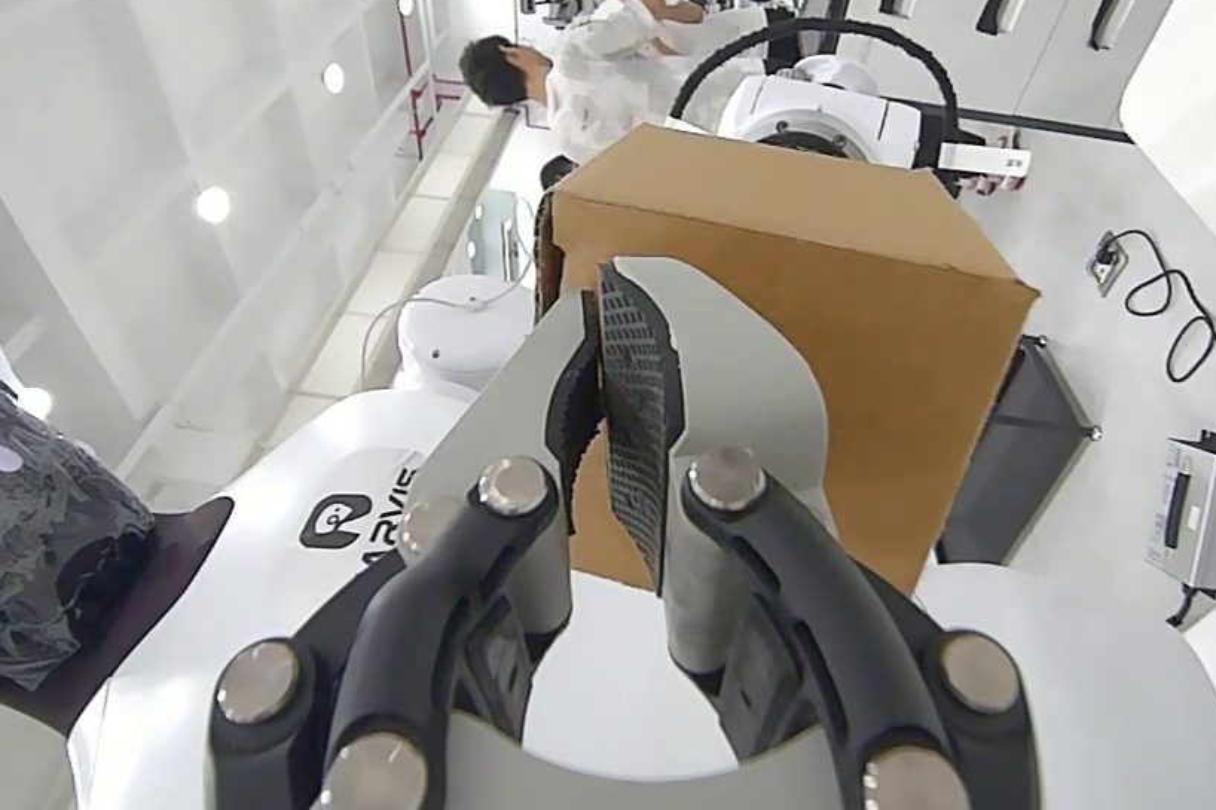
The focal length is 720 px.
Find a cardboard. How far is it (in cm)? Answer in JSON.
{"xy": [871, 271], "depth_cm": 12.0}
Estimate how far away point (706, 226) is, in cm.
12.6
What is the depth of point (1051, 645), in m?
0.419
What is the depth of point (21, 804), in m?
3.478
